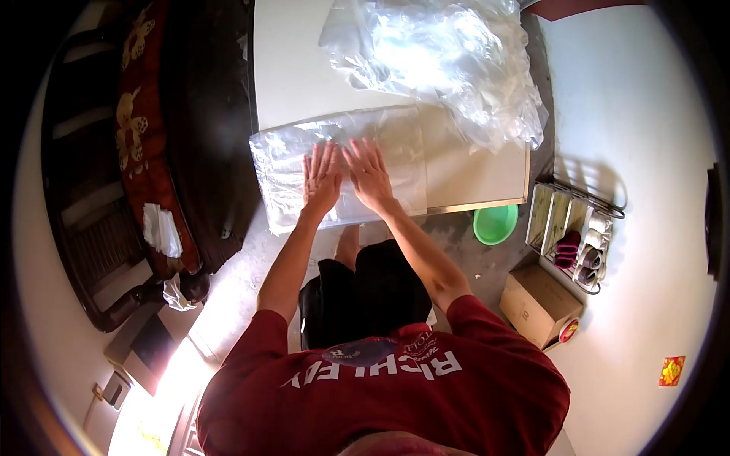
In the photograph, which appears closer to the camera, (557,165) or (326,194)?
(326,194)

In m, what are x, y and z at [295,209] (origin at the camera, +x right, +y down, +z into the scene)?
(-0.189, -0.038, 0.606)

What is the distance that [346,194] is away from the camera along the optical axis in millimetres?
608

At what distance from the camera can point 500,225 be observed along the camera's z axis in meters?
1.23

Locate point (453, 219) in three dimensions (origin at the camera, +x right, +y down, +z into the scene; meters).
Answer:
(0.488, -0.021, 1.242)

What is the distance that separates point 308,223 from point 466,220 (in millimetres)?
1048

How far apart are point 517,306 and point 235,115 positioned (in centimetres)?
211.7

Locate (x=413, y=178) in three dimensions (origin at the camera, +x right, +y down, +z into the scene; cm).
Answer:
(12.6, -12.1, 60.6)

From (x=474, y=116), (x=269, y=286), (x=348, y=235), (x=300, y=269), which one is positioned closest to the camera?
(x=269, y=286)

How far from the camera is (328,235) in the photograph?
133.0 cm

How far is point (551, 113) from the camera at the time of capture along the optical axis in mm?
1008

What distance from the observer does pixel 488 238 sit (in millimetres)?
1195

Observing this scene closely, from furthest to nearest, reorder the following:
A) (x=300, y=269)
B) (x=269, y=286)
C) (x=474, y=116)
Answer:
(x=474, y=116)
(x=300, y=269)
(x=269, y=286)

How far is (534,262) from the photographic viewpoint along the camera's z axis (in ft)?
4.25

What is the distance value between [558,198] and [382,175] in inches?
48.20

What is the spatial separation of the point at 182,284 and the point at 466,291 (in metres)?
1.14

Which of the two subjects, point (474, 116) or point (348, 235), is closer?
point (474, 116)

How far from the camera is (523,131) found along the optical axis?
0.52 meters

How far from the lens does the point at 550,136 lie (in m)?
1.07

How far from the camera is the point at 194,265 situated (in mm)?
852

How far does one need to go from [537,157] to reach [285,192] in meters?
1.47

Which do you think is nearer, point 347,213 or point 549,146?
point 347,213

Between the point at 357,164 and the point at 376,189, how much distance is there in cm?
7.8
